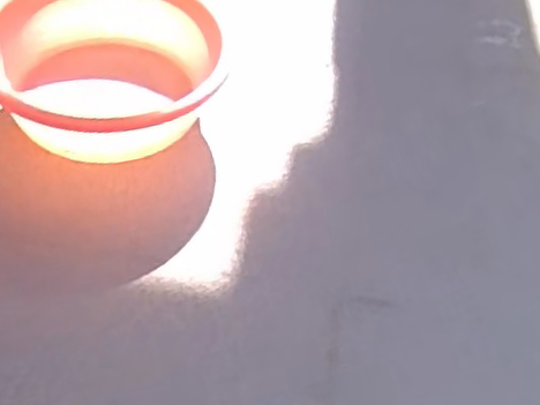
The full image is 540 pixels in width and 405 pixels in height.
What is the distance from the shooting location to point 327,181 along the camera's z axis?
46.88 inches

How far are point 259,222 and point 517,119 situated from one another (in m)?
0.526

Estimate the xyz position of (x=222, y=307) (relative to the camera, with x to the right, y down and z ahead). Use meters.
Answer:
(-0.065, 0.141, 1.033)

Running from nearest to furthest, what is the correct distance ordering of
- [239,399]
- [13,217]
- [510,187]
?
[239,399]
[13,217]
[510,187]

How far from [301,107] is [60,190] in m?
0.433

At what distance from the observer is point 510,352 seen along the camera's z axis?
1040mm

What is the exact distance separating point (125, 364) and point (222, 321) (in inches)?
5.46

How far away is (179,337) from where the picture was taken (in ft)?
3.267

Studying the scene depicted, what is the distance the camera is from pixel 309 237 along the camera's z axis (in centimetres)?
111.2

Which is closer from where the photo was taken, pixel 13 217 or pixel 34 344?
pixel 34 344

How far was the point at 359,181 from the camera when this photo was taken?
118.7cm

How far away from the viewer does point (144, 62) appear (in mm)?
1275

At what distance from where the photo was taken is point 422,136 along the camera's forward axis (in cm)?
126.9

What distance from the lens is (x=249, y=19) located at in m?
1.517

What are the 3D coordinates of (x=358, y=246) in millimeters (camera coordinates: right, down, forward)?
(128, 63, 1114)

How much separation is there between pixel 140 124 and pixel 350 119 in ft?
1.306

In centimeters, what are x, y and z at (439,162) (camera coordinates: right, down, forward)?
(27.3, -6.6, 123.1)

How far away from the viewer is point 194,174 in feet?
3.896

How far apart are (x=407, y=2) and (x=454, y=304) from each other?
0.727 meters

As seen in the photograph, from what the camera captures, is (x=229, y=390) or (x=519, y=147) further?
(x=519, y=147)

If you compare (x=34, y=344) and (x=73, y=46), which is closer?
(x=34, y=344)

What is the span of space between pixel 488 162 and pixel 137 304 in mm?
621

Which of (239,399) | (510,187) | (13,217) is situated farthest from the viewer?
(510,187)
